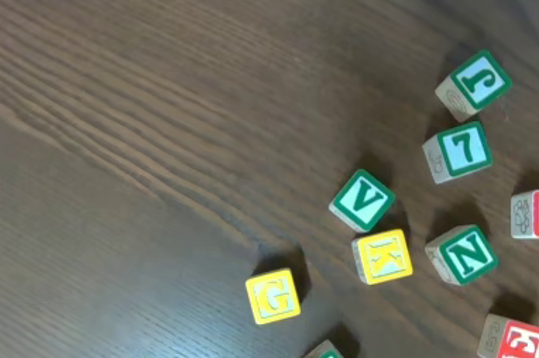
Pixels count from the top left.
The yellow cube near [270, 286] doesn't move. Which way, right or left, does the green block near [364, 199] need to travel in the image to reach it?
left
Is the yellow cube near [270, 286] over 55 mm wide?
No
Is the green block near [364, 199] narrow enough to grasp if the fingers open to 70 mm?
Yes
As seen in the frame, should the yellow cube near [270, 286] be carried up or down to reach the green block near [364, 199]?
up
